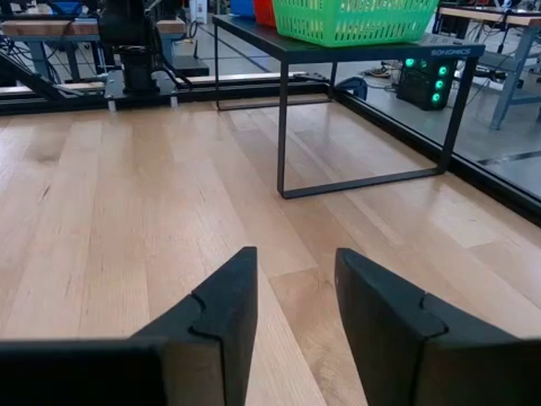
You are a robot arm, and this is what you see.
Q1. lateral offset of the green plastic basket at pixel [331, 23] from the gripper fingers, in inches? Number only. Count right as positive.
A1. 1.8

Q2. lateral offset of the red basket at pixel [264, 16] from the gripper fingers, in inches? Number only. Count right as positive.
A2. -0.6

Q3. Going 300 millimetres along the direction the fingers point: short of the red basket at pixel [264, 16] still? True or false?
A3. true

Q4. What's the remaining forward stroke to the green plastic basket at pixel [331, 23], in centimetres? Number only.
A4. 25.9

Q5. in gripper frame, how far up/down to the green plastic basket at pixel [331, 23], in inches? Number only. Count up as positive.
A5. 3.5

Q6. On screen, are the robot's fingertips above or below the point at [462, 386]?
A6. above

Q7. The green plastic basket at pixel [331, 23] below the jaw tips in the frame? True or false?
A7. false

